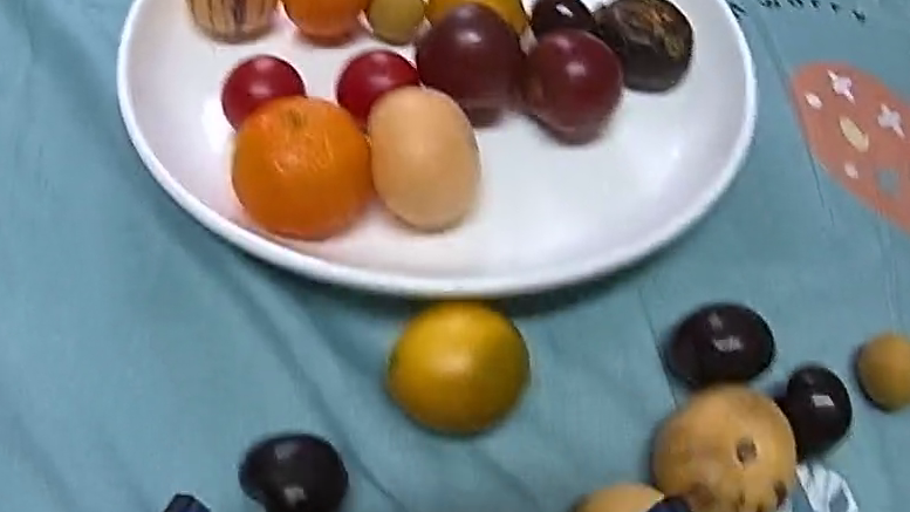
If I exchange the positions of the tan round fruit near column 422, row 140 and the speckled tan fruit near column 727, row 446, which way does the tan round fruit near column 422, row 140 travel in this photo, left or right?
Answer: Right.
Starting above the speckled tan fruit near column 727, row 446, does the gripper need to move right in the image to reach the tan round fruit near column 422, row 140?
Answer: No.
